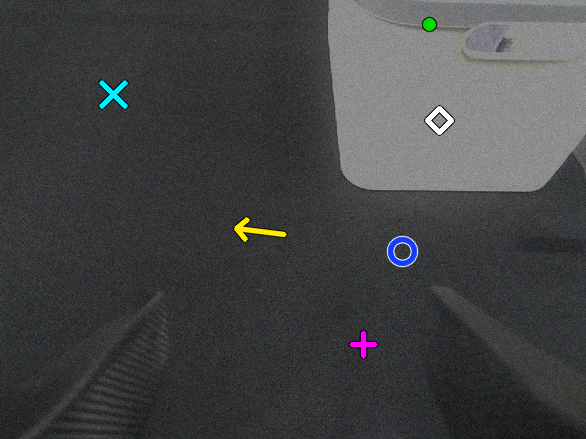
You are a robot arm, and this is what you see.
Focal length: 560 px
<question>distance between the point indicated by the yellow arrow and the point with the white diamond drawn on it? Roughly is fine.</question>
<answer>Around 191 mm, point to point.</answer>
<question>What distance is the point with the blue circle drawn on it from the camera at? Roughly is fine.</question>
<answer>Its depth is about 476 mm.</answer>
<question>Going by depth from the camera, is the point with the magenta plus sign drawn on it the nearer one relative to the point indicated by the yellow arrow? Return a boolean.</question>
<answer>True</answer>
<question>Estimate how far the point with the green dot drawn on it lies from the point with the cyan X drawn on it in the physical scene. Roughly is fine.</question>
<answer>Roughly 379 mm.</answer>
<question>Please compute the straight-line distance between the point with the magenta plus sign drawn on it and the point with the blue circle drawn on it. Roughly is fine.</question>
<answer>Straight line: 98 mm.</answer>
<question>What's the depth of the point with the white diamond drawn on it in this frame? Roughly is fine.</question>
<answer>Estimated at 426 mm.</answer>
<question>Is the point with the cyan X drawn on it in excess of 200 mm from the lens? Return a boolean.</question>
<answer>True</answer>
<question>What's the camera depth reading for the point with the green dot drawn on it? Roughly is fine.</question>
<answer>346 mm, roughly.</answer>
